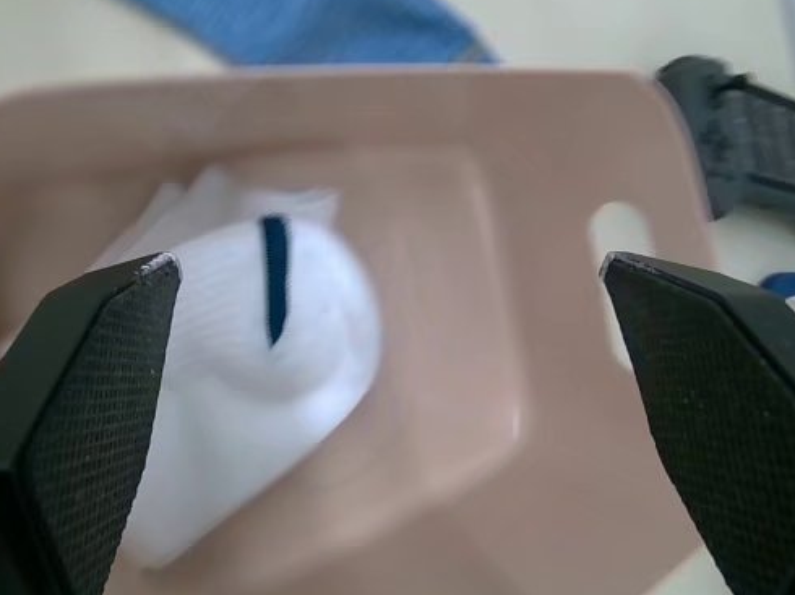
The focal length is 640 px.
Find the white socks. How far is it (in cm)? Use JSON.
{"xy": [265, 355], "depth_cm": 20.7}
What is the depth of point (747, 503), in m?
0.068
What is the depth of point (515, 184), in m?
0.304
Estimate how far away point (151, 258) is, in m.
0.094
